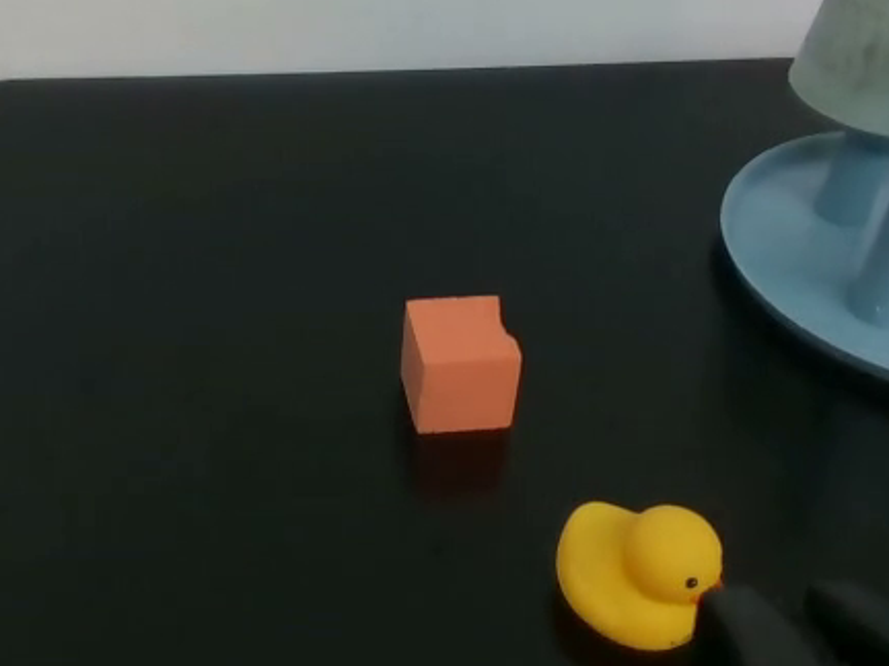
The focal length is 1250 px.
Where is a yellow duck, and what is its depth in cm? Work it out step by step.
Pixel: (638, 572)
Opposite edges: (557, 572), (720, 581)
Size in the image = √((720 − 557)² + (581 − 572)²) = 163 px
True size ≈ 5.2 cm
Depth = focal length × true size / size in the image = 1250 × 5.2 / 163 = 39.9 cm
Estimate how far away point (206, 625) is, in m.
0.423
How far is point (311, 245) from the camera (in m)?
0.599
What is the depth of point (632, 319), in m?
0.559
